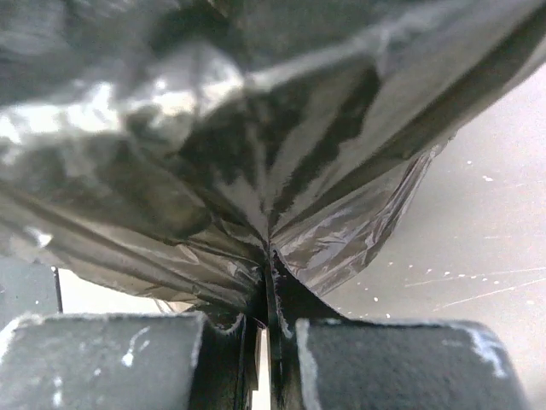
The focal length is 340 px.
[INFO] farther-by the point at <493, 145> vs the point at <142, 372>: 233 millimetres
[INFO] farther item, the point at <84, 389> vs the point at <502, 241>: the point at <502, 241>
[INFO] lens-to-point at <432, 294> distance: 260 millimetres
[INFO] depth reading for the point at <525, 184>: 258 millimetres
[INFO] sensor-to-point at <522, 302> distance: 252 millimetres
